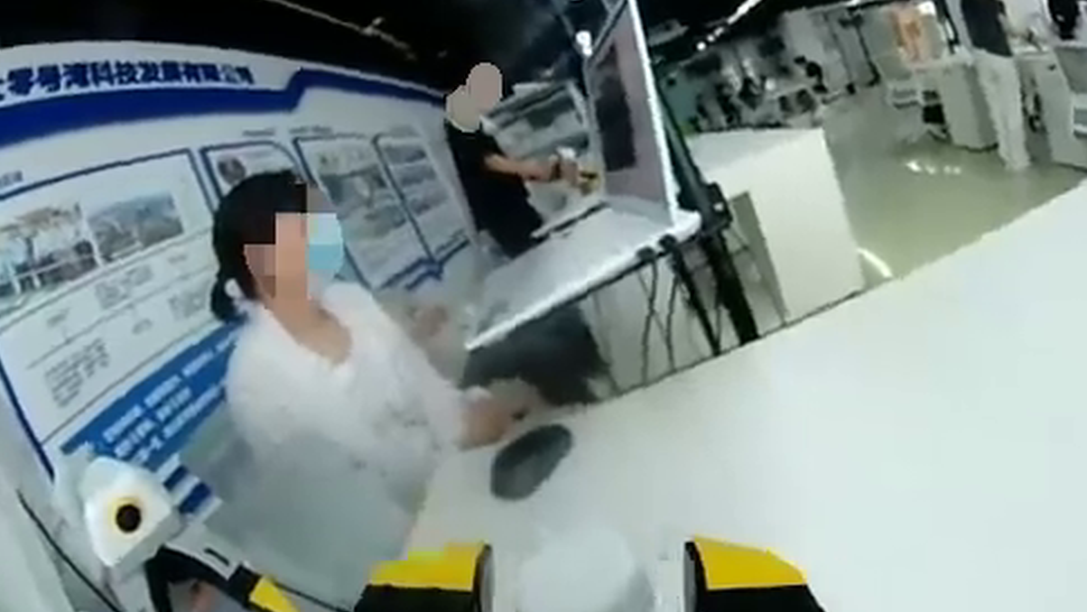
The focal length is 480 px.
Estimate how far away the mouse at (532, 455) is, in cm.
50.0
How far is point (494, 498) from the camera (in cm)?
45.9
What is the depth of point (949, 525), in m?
0.201
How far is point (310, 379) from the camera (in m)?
0.662
